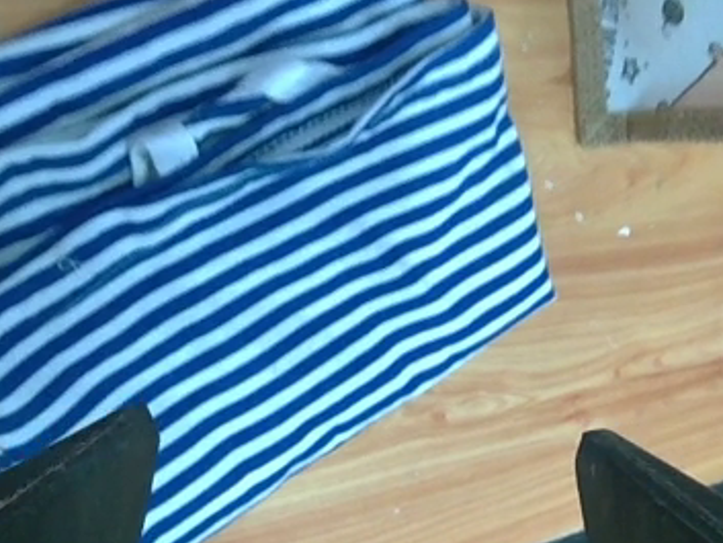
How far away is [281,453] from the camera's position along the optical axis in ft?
0.860

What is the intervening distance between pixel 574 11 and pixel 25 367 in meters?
0.229

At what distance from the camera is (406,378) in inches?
11.13

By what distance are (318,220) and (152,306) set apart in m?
0.059

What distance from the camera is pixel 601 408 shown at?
0.353 meters

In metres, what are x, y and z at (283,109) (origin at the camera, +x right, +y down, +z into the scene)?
(-0.023, -0.047, 0.239)

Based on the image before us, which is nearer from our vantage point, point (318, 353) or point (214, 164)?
point (214, 164)

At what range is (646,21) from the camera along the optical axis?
11.45 inches

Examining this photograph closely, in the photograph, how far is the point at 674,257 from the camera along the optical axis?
35.6 cm

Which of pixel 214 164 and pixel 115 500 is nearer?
pixel 115 500

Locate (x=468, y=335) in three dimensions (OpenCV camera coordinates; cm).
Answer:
(3.8, 2.3, 28.7)

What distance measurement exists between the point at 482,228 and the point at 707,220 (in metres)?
0.139

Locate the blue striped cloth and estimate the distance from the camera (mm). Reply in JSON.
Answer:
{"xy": [187, 226], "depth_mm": 241}

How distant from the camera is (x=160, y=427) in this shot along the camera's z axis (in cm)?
24.2

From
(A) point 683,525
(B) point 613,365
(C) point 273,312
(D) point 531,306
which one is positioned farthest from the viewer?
(B) point 613,365

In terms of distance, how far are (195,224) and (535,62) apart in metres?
0.146

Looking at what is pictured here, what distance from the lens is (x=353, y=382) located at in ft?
0.892

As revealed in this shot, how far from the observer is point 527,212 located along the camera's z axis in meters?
0.287
